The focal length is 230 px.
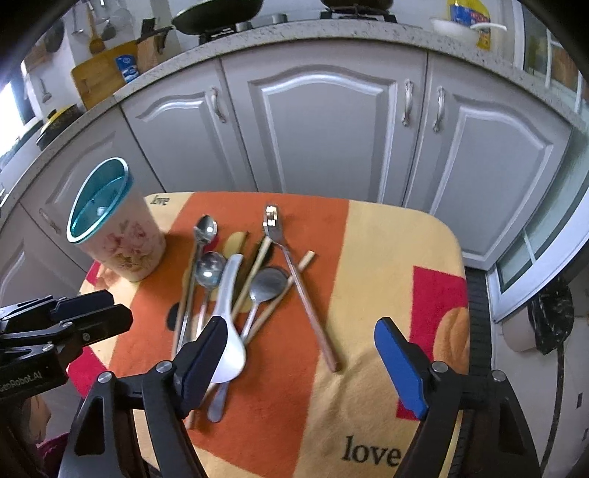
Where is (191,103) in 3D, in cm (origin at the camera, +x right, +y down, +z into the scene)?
(-28.4, -42.9, 45.9)

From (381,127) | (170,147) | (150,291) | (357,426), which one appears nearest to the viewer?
(357,426)

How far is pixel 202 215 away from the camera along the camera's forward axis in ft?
1.056

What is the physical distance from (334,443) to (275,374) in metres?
0.084

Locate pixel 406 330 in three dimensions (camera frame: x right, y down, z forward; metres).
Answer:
(0.106, 0.067, 0.194)

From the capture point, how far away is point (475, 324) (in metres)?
0.636

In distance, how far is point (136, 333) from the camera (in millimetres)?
223

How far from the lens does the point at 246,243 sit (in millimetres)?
279

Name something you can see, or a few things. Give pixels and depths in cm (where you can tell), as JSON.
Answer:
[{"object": "cup", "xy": [113, 231], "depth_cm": 19.3}, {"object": "white bowl", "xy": [452, 25]}]

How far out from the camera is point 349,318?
21.0 cm

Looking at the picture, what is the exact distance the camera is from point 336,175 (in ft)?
1.883

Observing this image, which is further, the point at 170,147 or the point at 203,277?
the point at 170,147

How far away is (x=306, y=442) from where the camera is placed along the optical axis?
0.489 feet

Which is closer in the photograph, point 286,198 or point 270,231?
point 270,231

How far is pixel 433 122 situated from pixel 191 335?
1.890 ft

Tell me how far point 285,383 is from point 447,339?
0.535ft

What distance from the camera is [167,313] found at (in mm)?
236

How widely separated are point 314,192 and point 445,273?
0.494 metres
